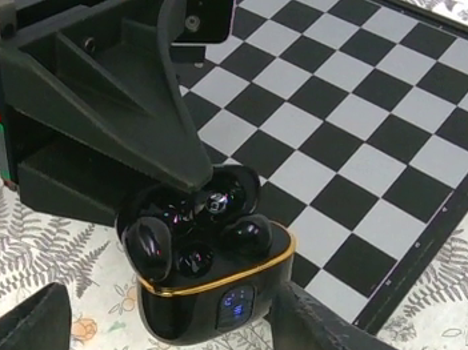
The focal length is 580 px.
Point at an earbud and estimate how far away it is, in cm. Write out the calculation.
Position in the image: (148, 232)
Endpoints: (148, 217), (148, 281)
Size in pixels = 281 − 217 = 64 px
Physical size ≈ 1.9 cm
Depth = focal length × physical size / size in pixels = 580 × 1.9 / 64 = 17.2 cm
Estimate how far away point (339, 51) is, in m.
0.482
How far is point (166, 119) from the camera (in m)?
0.200
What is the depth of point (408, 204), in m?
0.397
